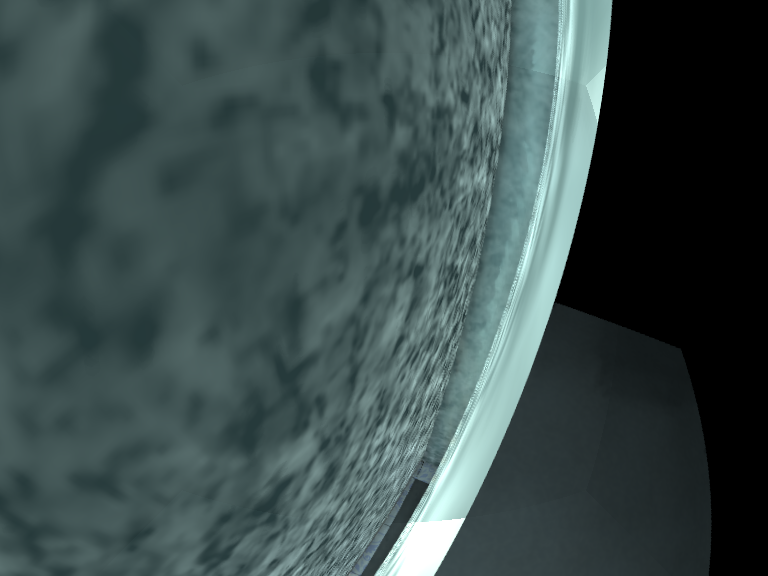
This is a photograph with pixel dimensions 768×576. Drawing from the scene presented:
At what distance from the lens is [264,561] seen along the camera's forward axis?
19.5 cm

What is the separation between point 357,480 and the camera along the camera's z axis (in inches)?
15.18

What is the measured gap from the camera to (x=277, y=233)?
0.125 metres

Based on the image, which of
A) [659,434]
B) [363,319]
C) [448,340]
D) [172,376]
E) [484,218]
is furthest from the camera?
[659,434]

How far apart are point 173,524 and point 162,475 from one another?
4.4 centimetres

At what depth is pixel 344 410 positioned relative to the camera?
25.5 cm

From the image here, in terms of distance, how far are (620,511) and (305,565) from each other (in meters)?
1.848

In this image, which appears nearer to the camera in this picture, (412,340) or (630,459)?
(412,340)

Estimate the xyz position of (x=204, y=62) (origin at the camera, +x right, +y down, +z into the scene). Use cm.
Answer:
(-5.7, -7.2, 6.4)

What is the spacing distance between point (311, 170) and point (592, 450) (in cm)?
212.8

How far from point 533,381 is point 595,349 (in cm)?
81.4

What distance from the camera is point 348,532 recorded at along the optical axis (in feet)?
1.597

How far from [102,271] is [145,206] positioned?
0.024 metres

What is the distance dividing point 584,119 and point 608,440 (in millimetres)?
2263

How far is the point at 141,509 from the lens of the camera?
78 millimetres

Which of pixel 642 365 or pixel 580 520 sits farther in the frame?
pixel 642 365

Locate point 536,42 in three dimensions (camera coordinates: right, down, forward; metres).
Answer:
(0.309, -0.497, 0.405)

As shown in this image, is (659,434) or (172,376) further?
(659,434)

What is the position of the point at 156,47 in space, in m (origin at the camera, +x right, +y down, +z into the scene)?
(-0.066, -0.069, 0.048)

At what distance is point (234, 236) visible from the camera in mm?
105

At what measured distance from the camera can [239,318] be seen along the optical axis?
0.391 ft

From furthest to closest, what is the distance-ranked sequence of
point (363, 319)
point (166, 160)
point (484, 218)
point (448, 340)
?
point (448, 340), point (484, 218), point (363, 319), point (166, 160)

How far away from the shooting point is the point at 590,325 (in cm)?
236.6
